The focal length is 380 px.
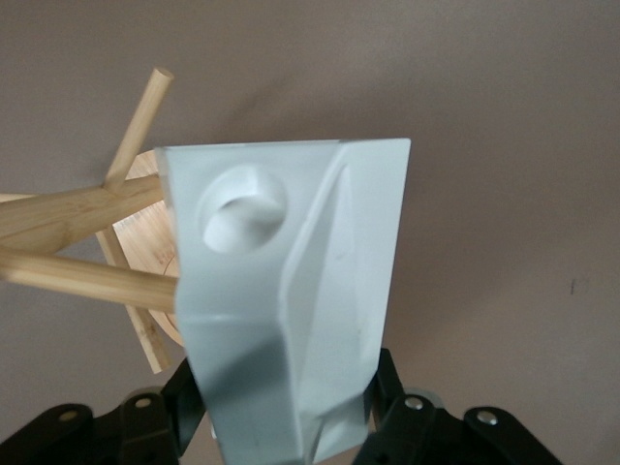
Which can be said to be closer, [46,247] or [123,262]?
[46,247]

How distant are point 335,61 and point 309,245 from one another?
31.6cm

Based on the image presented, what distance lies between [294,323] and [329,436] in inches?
2.68

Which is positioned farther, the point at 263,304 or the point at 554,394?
the point at 554,394

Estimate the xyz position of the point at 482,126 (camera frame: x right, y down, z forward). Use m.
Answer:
(0.184, -0.119, 0.403)

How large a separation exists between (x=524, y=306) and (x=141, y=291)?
1.566 ft

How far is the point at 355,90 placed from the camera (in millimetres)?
371

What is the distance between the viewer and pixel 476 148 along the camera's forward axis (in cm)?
40.7

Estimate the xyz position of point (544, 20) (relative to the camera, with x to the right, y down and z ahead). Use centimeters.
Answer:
(24.5, -22.8, 39.4)

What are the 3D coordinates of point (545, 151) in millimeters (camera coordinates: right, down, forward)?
(265, -97, 423)

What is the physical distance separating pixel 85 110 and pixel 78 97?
12 millimetres

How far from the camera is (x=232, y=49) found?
344mm

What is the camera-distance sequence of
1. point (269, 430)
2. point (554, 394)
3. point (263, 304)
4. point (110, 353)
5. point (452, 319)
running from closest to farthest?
1. point (263, 304)
2. point (269, 430)
3. point (110, 353)
4. point (452, 319)
5. point (554, 394)

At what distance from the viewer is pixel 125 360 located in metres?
0.380

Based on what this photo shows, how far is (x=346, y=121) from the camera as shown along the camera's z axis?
37.6 centimetres

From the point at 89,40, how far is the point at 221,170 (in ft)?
1.041

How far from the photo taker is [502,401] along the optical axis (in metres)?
0.480

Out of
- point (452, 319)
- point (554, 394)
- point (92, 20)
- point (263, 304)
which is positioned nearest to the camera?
point (263, 304)

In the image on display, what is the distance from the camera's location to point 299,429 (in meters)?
0.112

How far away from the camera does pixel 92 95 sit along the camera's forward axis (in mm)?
329

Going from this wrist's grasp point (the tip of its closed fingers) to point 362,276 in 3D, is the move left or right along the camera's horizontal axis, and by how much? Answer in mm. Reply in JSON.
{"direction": "right", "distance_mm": 26}

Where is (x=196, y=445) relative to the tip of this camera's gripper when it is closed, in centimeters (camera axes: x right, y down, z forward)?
(-11.9, 16.9, 24.9)

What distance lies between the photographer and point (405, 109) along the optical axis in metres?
0.385

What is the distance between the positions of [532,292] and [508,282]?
0.038m

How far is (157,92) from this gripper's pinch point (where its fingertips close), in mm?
151

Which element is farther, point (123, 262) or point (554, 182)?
point (554, 182)

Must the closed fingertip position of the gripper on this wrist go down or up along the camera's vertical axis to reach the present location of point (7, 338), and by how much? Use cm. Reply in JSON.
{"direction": "down", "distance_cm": 3.5}
